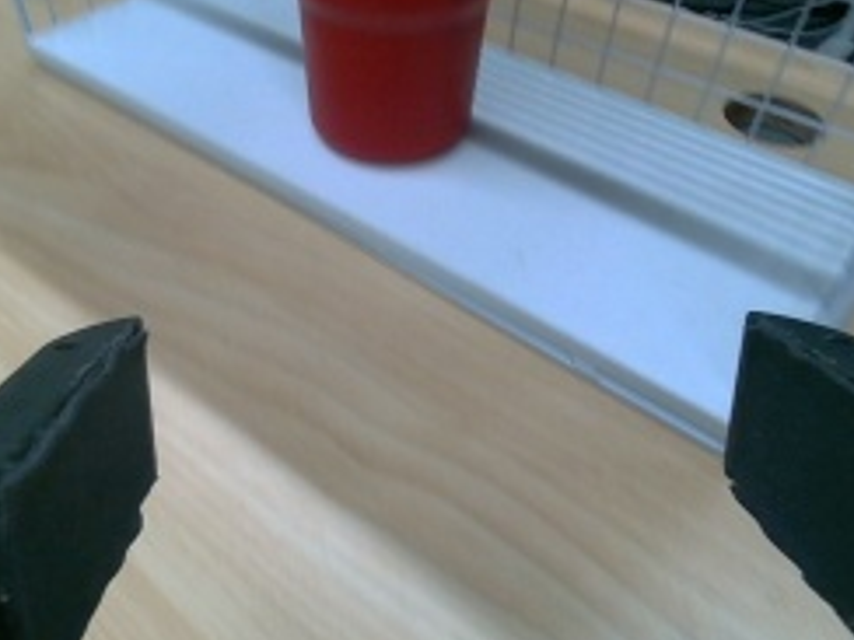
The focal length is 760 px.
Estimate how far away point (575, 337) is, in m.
0.263
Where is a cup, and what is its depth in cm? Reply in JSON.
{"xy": [393, 12], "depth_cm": 27.3}
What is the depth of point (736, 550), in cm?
22.5
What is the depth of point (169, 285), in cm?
29.7
